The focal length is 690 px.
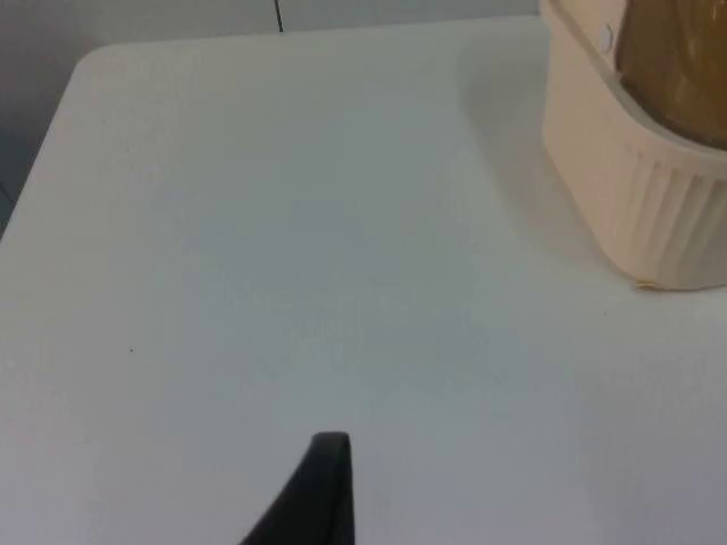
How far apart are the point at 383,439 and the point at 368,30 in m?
0.485

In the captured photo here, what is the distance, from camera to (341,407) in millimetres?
435

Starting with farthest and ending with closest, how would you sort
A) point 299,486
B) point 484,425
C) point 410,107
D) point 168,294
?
point 410,107 > point 168,294 > point 484,425 > point 299,486

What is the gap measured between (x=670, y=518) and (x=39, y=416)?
378mm

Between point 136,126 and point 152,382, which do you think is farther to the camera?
point 136,126

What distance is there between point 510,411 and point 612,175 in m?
0.174

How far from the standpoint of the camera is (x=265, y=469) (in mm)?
410

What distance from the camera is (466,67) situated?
2.235 ft

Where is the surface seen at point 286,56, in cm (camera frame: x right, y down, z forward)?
(-8.3, -23.4, 71.6)

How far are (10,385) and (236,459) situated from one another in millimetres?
167

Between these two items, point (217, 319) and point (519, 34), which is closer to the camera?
point (217, 319)

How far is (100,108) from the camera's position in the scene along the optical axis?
671 millimetres

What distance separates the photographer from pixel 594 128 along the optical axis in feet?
1.569

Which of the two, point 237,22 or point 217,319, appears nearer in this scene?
point 217,319

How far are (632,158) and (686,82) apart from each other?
5.4cm

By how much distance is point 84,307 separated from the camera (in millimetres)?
504

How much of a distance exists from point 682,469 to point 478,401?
0.118m

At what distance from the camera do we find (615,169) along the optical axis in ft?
1.523

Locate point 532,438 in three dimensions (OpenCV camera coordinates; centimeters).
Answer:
(9.7, 9.1, 41.3)

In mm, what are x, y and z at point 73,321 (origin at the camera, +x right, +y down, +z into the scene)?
(-208, 26, 495)

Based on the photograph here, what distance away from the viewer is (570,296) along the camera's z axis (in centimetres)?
48.4

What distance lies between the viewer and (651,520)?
1.239ft

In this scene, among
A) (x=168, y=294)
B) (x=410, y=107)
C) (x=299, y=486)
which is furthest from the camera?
(x=410, y=107)
